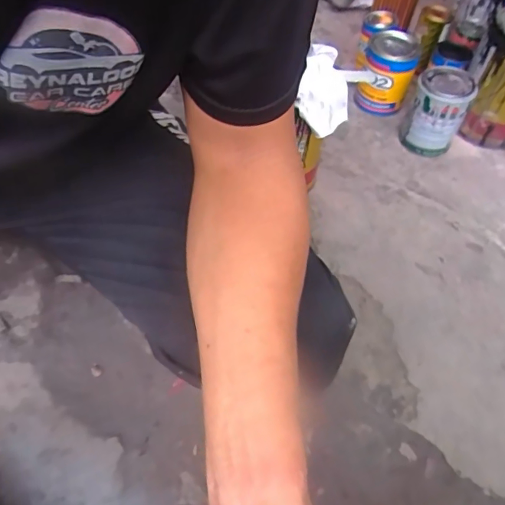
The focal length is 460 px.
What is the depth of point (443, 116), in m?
0.830
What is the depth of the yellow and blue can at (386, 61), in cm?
95.1
